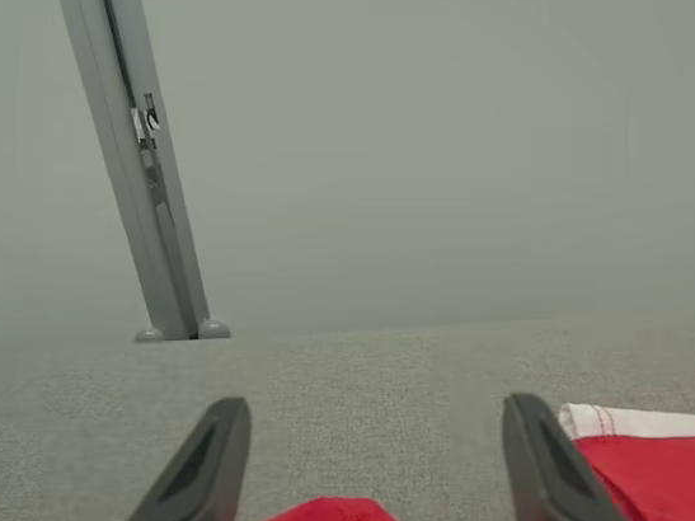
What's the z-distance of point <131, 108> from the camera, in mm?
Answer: 687 millimeters
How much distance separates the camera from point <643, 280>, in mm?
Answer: 713 millimeters
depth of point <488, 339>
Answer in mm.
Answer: 433 millimeters
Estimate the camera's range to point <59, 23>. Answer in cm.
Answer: 64.4 centimeters
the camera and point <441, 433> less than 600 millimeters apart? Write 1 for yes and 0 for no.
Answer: 1
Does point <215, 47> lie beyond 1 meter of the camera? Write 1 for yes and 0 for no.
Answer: 0
